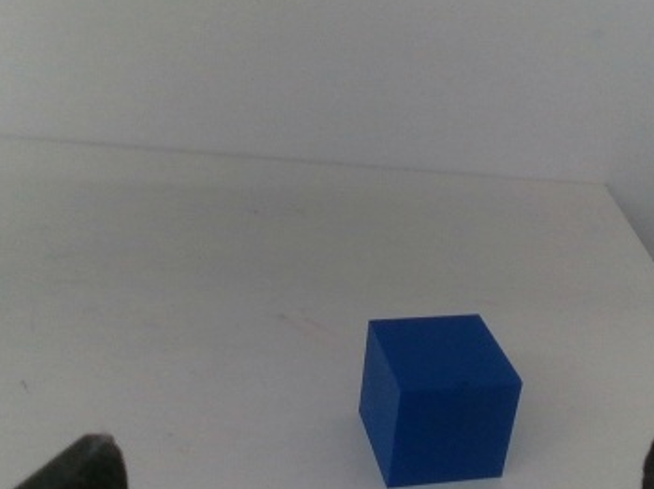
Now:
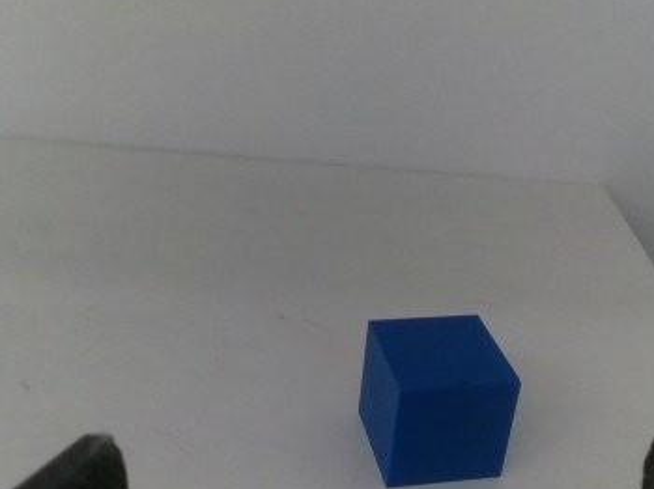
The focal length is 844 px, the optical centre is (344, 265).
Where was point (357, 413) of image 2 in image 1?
[358, 413]
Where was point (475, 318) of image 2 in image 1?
[476, 317]
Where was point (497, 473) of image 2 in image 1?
[499, 473]
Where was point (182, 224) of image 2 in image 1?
[182, 224]
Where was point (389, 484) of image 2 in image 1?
[390, 484]
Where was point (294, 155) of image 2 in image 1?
[294, 154]
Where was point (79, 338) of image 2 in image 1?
[79, 338]
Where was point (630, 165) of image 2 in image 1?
[631, 164]
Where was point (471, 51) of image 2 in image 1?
[472, 50]
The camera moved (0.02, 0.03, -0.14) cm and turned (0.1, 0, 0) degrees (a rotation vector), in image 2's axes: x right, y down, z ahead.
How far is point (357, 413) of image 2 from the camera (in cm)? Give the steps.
Match in image 1: (358, 413)
Lens distortion: small
With the camera's turn undone = (358, 413) rotated by (-0.1, 0, 0) degrees = (358, 415)
Parallax in y = 415 - 413 = 2 px, too small to triangulate
Depth ≈ 39.1 cm
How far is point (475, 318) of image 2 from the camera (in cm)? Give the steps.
Match in image 1: (476, 317)
Lens distortion: small
With the camera's turn undone = (476, 317) rotated by (-0.1, 0, 0) degrees = (476, 318)
Parallax in x = 476 - 475 = 1 px, too small to triangulate
Depth ≈ 37.2 cm
